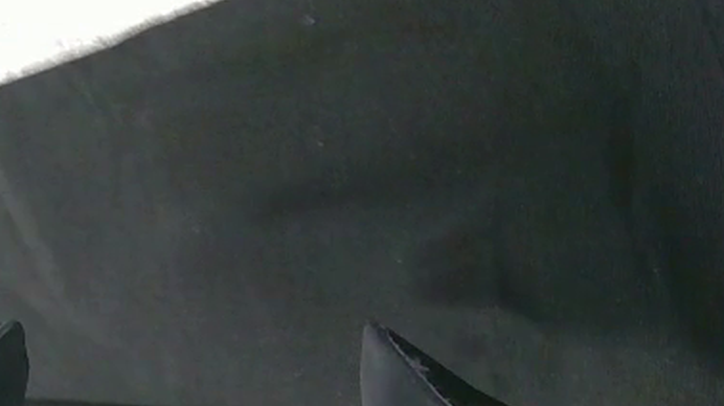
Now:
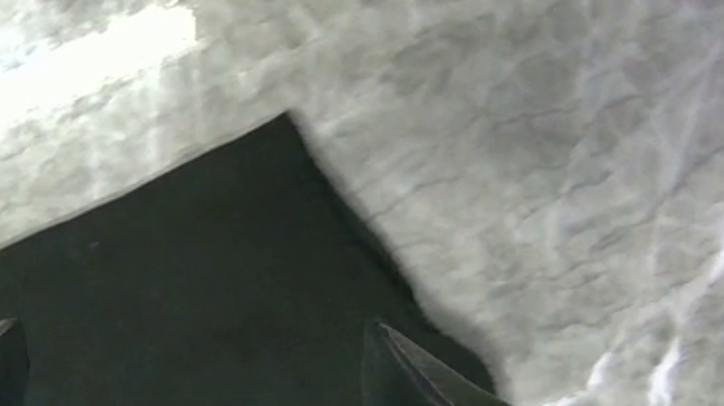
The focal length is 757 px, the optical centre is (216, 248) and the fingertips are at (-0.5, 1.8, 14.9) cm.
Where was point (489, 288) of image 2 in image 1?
out of view
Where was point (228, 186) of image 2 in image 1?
out of view
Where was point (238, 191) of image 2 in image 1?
out of view
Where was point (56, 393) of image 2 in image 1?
[209, 227]
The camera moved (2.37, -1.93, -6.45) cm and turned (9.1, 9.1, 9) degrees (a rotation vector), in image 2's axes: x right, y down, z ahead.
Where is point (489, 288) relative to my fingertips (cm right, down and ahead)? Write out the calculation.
Same point in image 1: out of view, so can't triangulate
Depth by eye ≈ 19.8 cm
Right of the camera = (x - centre x) * depth / focal length = (489 - 216) * 19.8 / 757 = 7.1 cm
Down from the camera = (y - centre y) * depth / focal length = (288 - 248) * 19.8 / 757 = 1.0 cm
Offset = (right, down, depth) - fingertips = (7.1, 1.0, 19.8) - (-0.5, 1.8, 14.9) = (7.6, -0.8, 4.9) cm
Between the fingers? no
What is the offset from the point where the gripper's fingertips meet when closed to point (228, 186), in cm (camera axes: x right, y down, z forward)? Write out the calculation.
Same point in image 1: out of view, so can't triangulate
Depth by eye ≈ 20.3 cm
Right of the camera = (x - centre x) * depth / focal length = (228 - 216) * 20.3 / 757 = 0.3 cm
Down from the camera = (y - centre y) * depth / focal length = (186 - 248) * 20.3 / 757 = -1.7 cm
Offset = (right, down, depth) - fingertips = (0.3, -1.7, 20.3) - (-0.5, 1.8, 14.9) = (0.8, -3.5, 5.4) cm
Between the fingers? no
